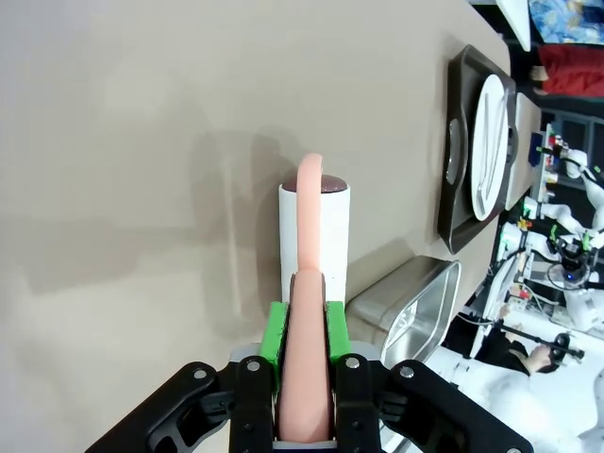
(1) Going by depth from the camera, is the surface at (139, 149) the nearer one relative to the roll seen at (335, 238)? Answer yes or no.
Solution: yes
(2) So how far away from us is the surface at (112, 359) in this picture? (in cm) Number only.
Solution: 16
(3) Is the surface at (157, 112) in excess of 9.7 centimetres from the lens? Answer yes or no.
Solution: yes
(4) What's the camera depth reading for the surface at (128, 292)? (in cm) Number only.
Solution: 16
(5) Work out how far the surface at (37, 162) is from the camera's viewpoint. (in cm) Number only.
Solution: 11
(6) Tell me the distance between the camera and the surface at (426, 119). (in cm) Number only.
Solution: 35
